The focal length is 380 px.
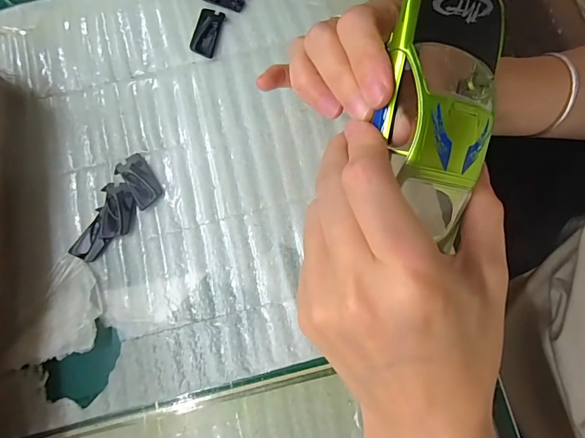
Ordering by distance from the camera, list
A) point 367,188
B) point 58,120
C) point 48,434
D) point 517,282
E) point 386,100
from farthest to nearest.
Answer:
point 517,282 → point 58,120 → point 48,434 → point 386,100 → point 367,188

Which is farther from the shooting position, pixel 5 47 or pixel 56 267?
pixel 5 47

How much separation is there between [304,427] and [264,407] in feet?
0.077

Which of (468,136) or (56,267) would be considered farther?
(56,267)

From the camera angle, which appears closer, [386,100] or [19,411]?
[386,100]

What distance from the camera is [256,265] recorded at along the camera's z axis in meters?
0.225

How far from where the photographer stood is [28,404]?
223 mm

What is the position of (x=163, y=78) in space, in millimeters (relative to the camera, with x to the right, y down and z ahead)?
(-85, -93, 252)

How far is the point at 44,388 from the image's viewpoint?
0.735ft

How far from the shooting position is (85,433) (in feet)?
0.719

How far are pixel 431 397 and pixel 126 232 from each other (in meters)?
0.185

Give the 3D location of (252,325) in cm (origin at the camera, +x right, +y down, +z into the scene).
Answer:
(-2.2, 5.9, 22.0)

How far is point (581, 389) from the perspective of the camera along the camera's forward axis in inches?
10.78

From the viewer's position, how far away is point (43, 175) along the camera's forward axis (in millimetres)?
249

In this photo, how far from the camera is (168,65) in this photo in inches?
10.00

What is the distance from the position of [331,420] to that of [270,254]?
0.095 meters

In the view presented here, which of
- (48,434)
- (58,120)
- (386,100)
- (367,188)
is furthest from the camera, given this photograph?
(58,120)

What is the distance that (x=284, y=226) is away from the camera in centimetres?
22.9

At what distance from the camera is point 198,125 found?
0.243 m

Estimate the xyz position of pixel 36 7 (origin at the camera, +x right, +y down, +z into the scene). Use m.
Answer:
(-0.178, -0.148, 0.269)

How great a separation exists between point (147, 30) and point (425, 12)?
7.71 inches

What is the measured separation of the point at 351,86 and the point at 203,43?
140mm

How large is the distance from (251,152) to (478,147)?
0.134 m
